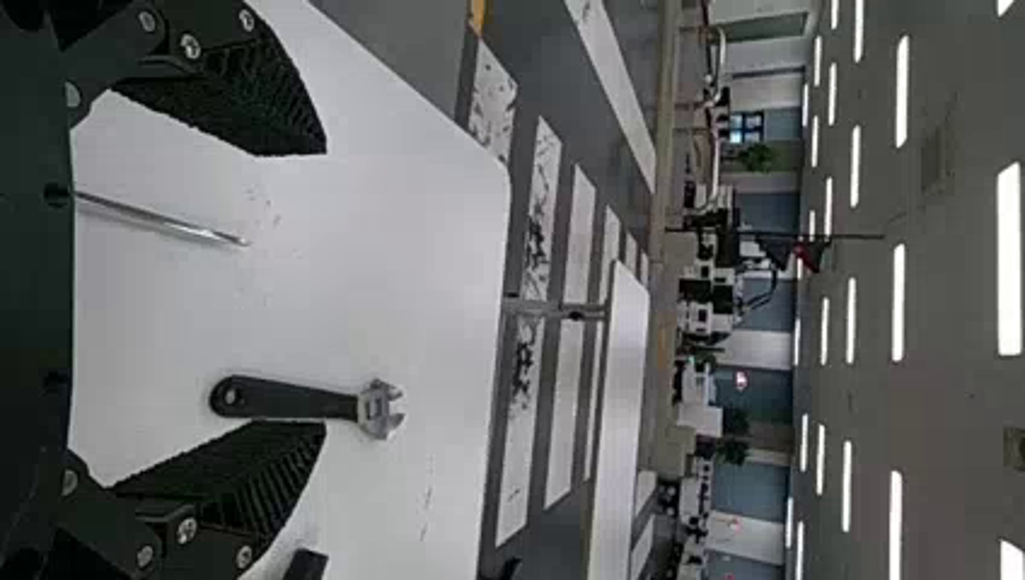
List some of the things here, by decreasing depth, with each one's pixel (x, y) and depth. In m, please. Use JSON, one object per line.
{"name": "green plant", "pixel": [728, 450], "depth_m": 12.375}
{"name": "green plant", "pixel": [736, 421], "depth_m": 12.087}
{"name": "green plant", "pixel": [757, 158], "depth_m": 11.224}
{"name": "white table", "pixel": [707, 419], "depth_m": 9.968}
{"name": "white table", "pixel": [690, 484], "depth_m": 9.711}
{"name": "white table", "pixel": [697, 387], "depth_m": 8.498}
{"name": "white table", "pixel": [646, 482], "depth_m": 7.066}
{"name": "metal rod", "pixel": [670, 22], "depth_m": 6.321}
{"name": "metal rod", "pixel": [511, 305], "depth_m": 1.612}
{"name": "white table", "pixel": [607, 557], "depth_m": 1.424}
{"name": "white table", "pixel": [380, 254], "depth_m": 0.457}
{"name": "metal rod", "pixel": [124, 209], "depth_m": 0.258}

